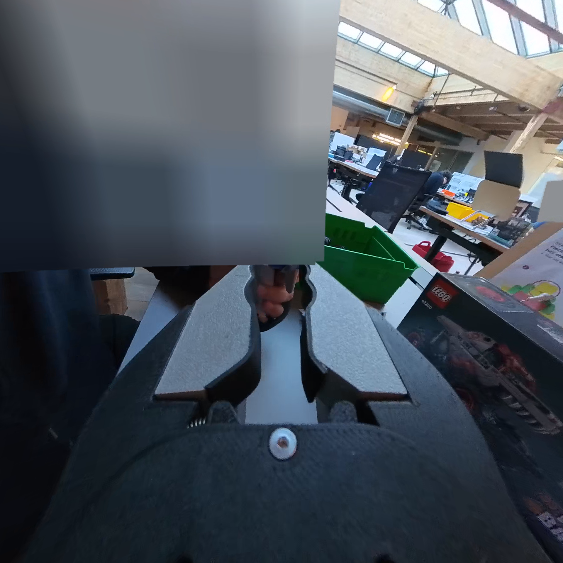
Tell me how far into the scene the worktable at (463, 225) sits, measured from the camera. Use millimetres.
1815 mm
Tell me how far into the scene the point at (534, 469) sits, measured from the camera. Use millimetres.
213 mm
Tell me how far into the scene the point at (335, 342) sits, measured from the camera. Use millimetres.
79 mm
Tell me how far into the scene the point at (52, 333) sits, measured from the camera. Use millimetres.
229 mm
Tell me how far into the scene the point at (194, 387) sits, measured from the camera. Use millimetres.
64 mm
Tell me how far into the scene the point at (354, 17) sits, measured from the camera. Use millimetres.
3861 mm
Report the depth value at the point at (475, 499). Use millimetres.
45 mm
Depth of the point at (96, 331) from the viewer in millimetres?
302 mm
